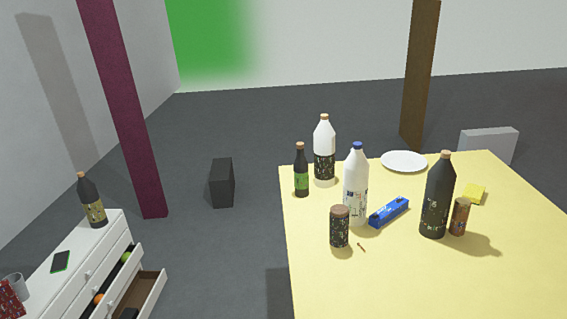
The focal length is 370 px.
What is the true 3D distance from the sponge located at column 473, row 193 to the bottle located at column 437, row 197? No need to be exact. 0.4m
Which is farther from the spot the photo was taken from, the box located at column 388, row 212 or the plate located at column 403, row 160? the plate
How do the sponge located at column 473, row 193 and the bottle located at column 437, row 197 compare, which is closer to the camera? the bottle
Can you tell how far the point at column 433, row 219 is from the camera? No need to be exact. 1.2m
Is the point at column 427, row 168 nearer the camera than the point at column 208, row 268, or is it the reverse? the point at column 427, row 168
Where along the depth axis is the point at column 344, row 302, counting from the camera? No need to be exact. 1.0m
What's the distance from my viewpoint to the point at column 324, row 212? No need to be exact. 1.4m
